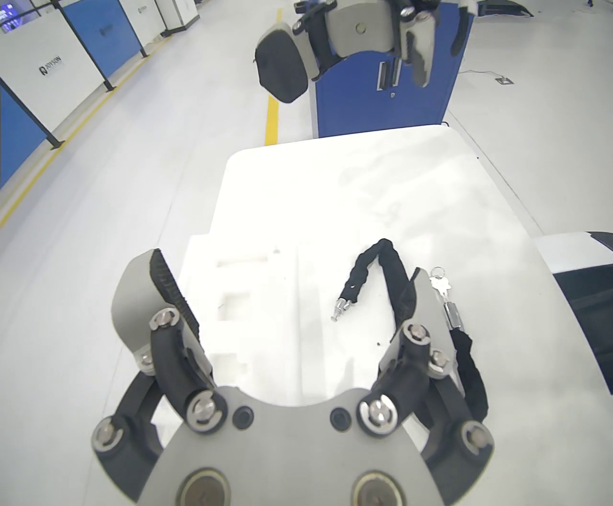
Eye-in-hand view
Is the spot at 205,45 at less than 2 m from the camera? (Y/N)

N

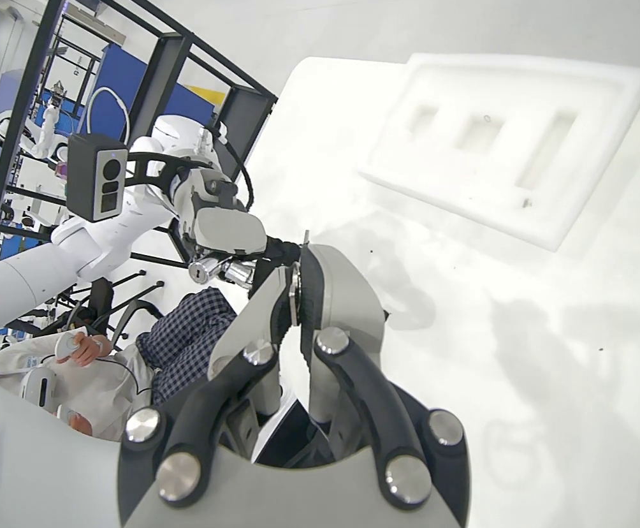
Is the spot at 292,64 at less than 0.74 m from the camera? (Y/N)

N

